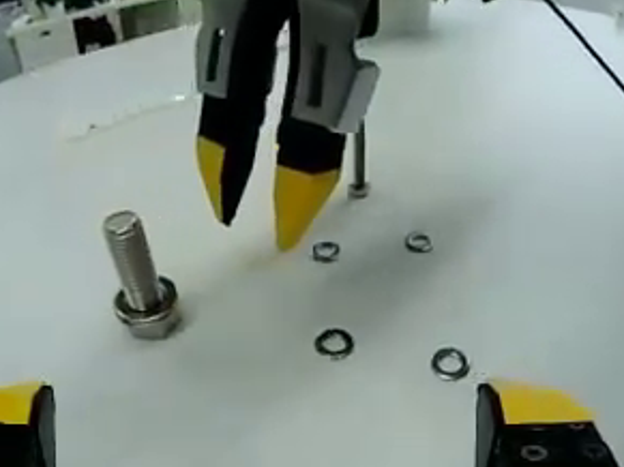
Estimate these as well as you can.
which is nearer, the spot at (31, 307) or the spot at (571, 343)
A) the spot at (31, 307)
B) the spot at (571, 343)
B) the spot at (571, 343)
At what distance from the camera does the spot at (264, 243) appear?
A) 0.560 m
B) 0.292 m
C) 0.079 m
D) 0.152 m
B) 0.292 m
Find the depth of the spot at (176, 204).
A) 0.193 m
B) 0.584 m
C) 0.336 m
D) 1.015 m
C) 0.336 m
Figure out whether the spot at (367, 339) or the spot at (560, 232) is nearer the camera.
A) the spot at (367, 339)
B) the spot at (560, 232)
A) the spot at (367, 339)
